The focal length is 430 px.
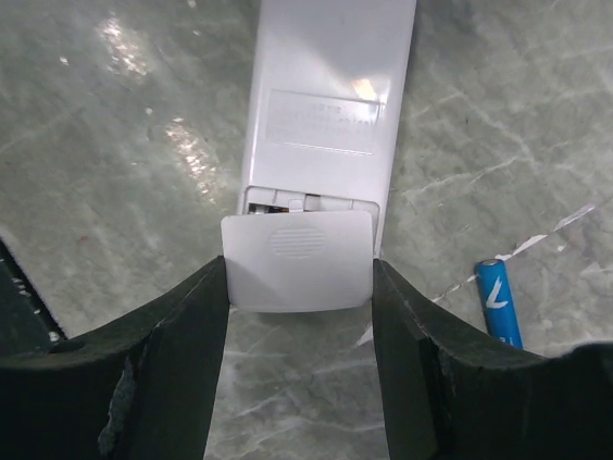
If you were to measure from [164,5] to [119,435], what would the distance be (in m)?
0.154

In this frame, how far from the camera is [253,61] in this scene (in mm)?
164

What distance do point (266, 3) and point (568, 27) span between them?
115 mm

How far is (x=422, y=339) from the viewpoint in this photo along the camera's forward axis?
7.9cm

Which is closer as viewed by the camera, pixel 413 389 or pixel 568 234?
pixel 413 389

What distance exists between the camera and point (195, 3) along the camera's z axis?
16.2 centimetres

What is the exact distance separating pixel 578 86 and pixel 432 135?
6.0 cm

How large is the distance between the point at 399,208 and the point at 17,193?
155 mm

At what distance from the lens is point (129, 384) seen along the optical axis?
7.2 cm

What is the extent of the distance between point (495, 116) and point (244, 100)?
0.322ft

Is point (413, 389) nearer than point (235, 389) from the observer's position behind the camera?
Yes

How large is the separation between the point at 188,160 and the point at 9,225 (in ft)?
0.262

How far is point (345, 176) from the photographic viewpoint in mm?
151

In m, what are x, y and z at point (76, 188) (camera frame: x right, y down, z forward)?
(-0.093, -0.017, 0.173)

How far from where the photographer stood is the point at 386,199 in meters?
0.153

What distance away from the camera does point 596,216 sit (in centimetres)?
16.7

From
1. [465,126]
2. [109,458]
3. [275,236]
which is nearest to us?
[109,458]

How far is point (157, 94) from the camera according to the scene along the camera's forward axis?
0.167 meters

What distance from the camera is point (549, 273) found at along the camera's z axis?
17.0 cm

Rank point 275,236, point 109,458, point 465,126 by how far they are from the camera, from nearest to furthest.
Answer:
point 109,458 < point 275,236 < point 465,126

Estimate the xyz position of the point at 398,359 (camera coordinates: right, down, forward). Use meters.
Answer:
(0.021, 0.029, 0.098)

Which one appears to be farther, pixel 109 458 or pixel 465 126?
pixel 465 126

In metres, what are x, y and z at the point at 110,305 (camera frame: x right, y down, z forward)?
(-0.081, 0.031, 0.179)
